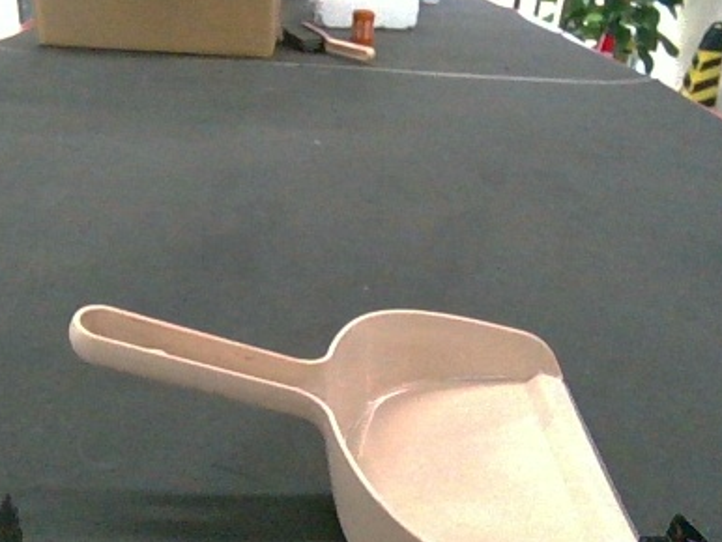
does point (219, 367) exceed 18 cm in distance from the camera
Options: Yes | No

Yes

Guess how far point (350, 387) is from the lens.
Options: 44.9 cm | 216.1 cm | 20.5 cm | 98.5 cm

44.9 cm

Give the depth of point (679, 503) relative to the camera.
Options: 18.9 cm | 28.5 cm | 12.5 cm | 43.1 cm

43.1 cm

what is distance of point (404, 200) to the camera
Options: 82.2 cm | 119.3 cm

82.2 cm

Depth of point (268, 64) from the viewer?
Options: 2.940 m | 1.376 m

1.376 m

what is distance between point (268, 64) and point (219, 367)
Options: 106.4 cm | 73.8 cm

106.4 cm

